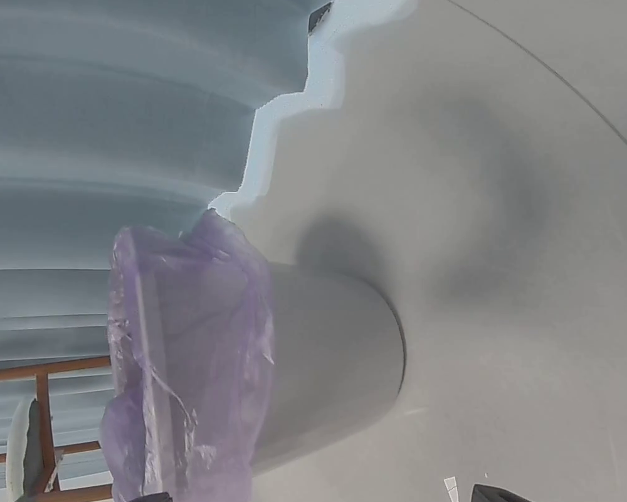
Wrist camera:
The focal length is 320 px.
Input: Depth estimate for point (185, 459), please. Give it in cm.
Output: Approximately 13.9 centimeters.
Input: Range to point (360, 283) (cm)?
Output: Its depth is about 33.5 centimeters.
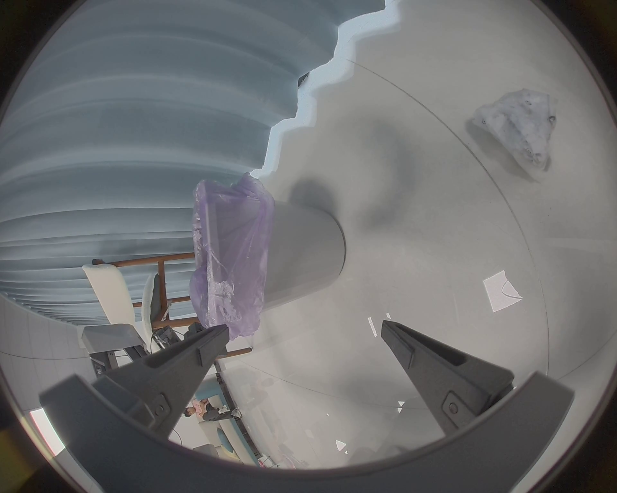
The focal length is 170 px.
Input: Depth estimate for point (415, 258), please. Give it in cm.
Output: Approximately 22.1 centimeters.
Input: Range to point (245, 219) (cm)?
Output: Its depth is about 14.9 centimeters.
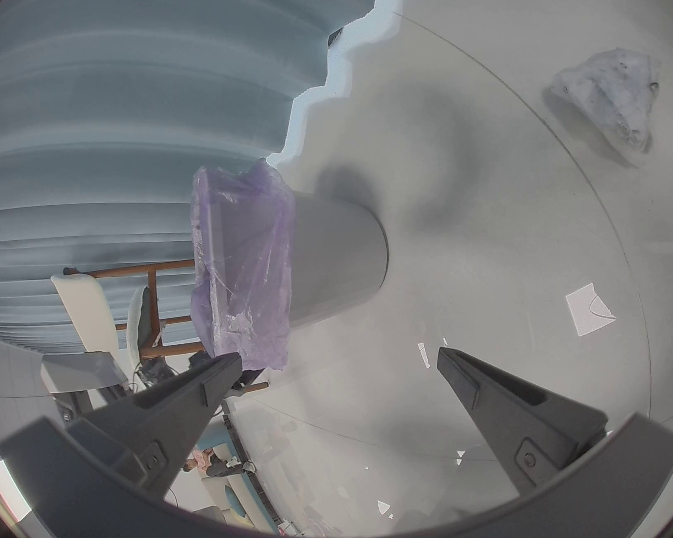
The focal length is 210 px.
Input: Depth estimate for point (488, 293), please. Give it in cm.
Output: Approximately 21.0 centimeters.
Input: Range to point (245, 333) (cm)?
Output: Its depth is about 16.1 centimeters.
